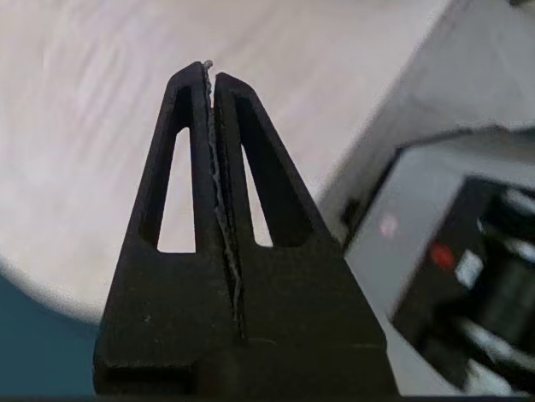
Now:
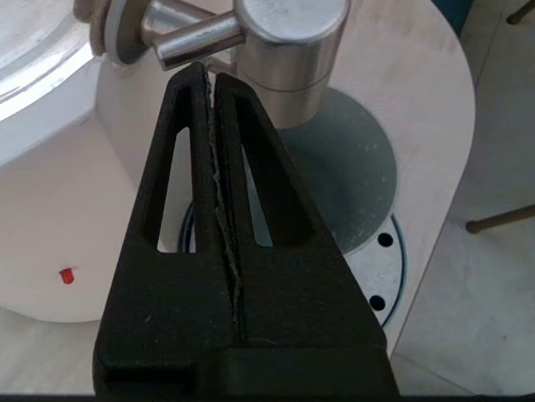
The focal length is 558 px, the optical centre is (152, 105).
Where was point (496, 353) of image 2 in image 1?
[510, 108]
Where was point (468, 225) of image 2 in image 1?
out of view
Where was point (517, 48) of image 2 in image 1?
out of view
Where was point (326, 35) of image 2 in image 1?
out of view
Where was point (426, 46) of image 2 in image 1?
out of view
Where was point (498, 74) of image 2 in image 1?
out of view
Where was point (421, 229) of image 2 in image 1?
out of view
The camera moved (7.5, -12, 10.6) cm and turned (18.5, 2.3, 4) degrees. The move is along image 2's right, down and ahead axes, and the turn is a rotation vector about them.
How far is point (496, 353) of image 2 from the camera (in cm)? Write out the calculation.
Match in image 1: (510, 108)
Lens distortion: too large to triangulate
Estimated depth ~ 92.5 cm
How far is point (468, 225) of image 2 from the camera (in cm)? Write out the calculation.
Match in image 1: out of view, so can't triangulate
Estimated depth ~ 100.4 cm
